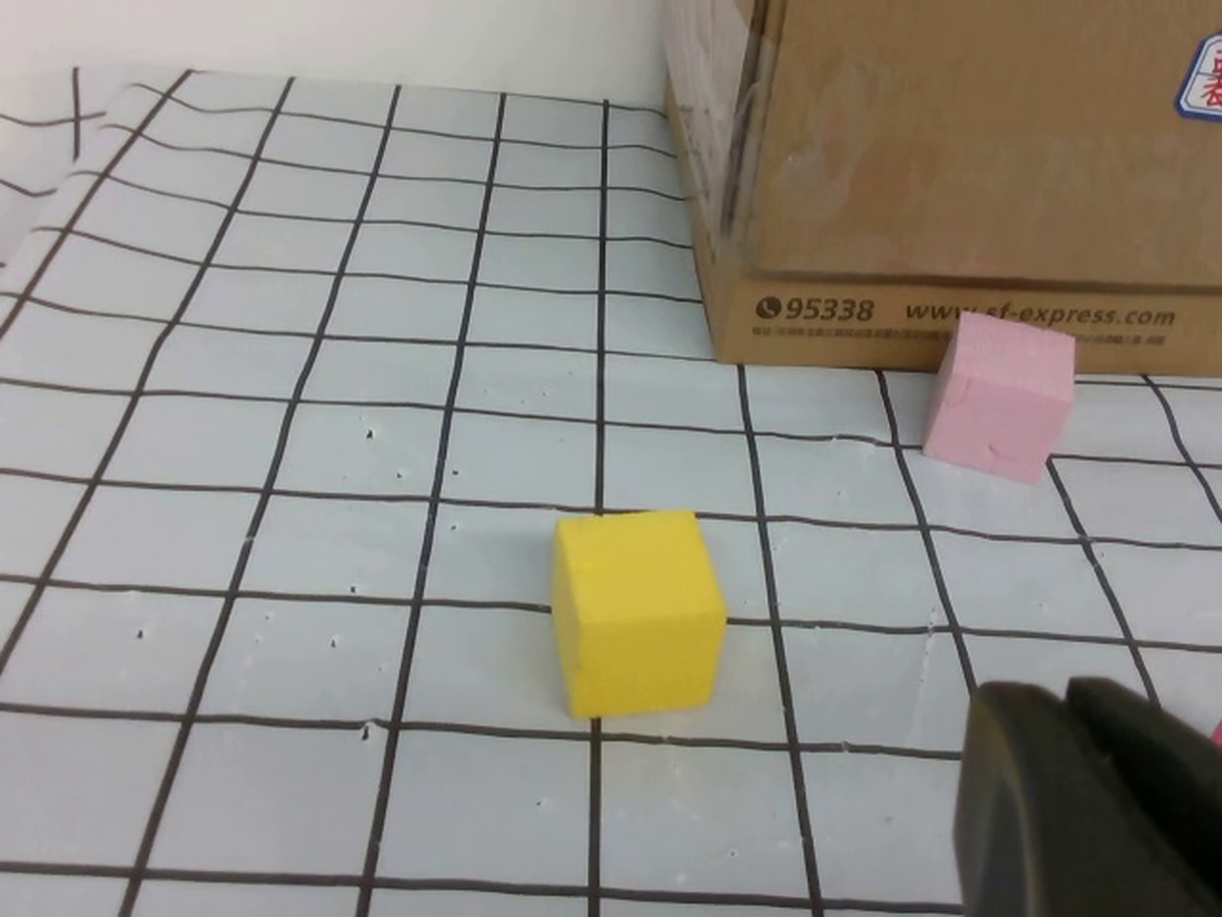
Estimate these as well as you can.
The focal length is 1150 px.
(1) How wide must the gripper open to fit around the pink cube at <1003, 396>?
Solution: Just about 3.9 centimeters.
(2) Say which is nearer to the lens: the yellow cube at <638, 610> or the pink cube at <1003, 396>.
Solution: It's the yellow cube.
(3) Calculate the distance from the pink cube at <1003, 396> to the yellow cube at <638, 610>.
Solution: That's roughly 14.8 centimeters.
